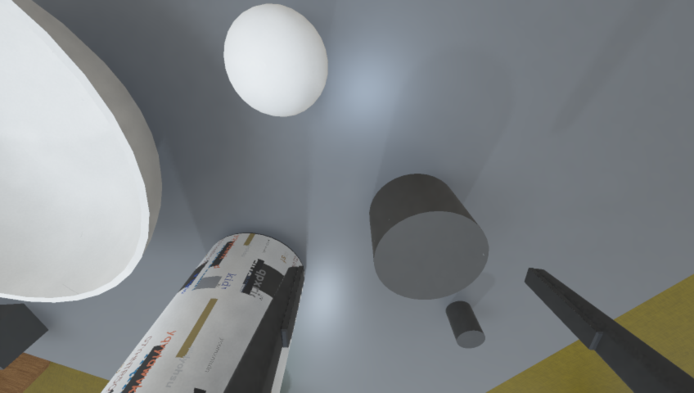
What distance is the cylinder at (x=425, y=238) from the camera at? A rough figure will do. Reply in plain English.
It's roughly 5 inches from the lens.

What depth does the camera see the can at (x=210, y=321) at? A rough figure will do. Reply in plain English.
Somewhere near 4 inches.

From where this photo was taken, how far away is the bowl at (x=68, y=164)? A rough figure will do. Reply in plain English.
Roughly 6 inches from the viewpoint.

